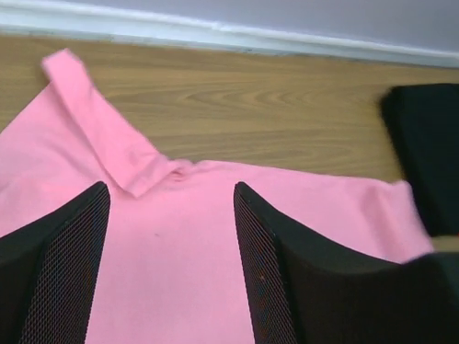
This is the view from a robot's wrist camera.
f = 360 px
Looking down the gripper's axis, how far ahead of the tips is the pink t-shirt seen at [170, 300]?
Approximately 20 mm.

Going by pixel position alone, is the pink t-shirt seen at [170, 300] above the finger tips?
No.

